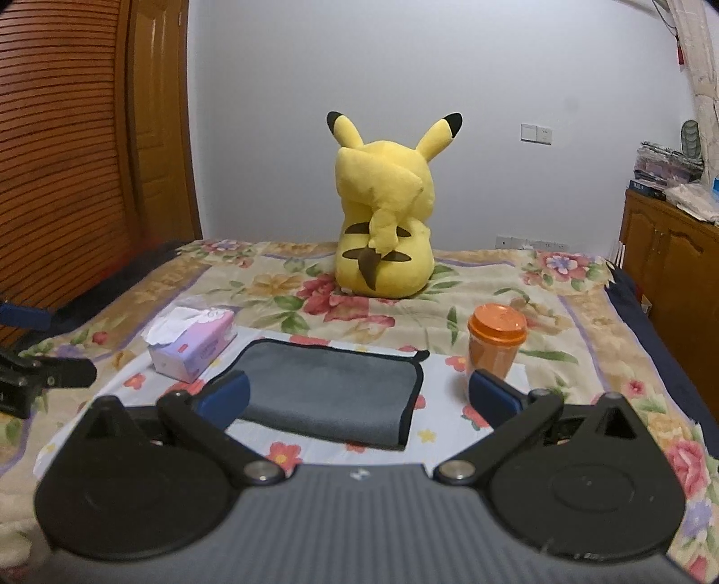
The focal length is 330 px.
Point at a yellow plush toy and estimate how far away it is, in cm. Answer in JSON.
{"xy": [385, 189], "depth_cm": 65.2}
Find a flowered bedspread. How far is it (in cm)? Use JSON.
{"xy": [580, 351], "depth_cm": 55.3}
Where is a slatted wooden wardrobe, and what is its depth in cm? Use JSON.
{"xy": [88, 183], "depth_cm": 67.0}
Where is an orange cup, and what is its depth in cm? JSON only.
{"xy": [498, 329], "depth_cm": 38.2}
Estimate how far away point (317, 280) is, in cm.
86.8
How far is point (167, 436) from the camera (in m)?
0.077
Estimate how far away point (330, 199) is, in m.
1.750
